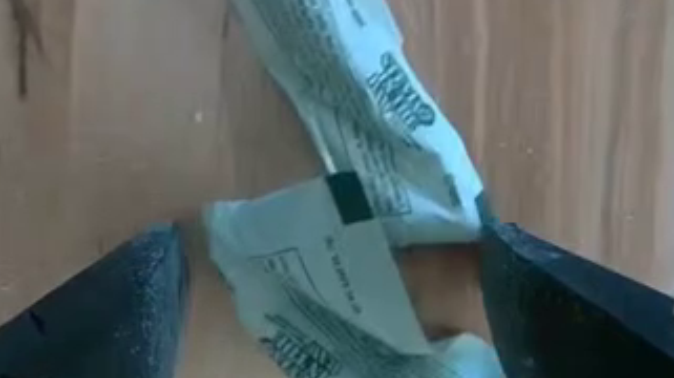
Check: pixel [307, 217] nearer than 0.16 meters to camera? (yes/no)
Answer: Yes
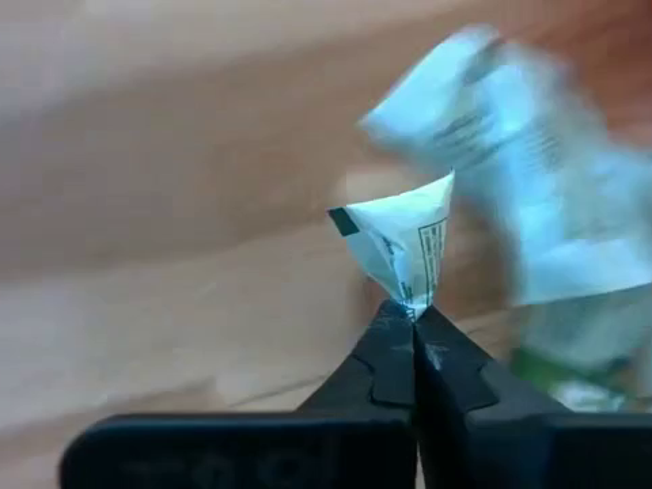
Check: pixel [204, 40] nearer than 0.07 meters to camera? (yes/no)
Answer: No
